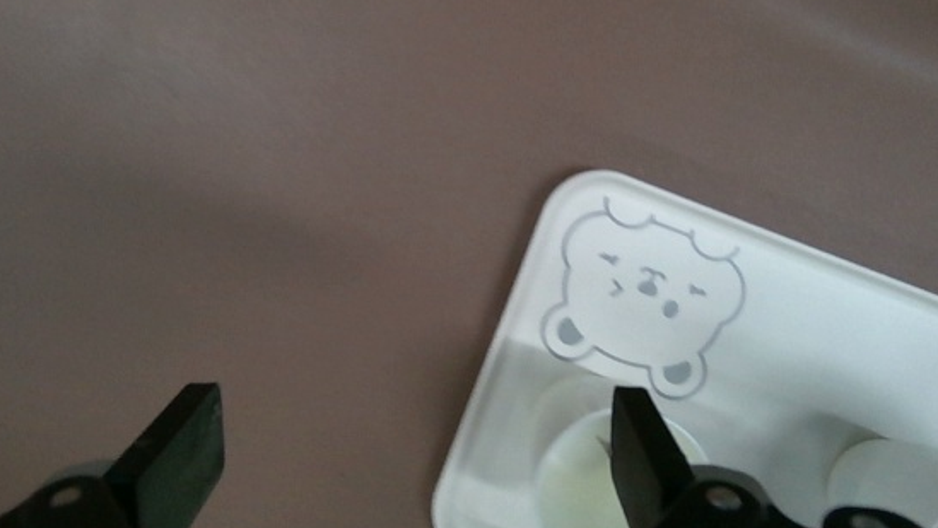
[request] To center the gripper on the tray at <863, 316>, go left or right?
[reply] right
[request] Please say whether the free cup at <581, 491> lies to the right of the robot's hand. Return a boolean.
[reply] true
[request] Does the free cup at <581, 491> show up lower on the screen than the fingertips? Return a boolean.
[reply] true
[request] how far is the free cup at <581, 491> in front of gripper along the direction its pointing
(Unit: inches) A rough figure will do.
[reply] 4
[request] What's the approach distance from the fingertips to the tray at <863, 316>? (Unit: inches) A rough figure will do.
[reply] 8
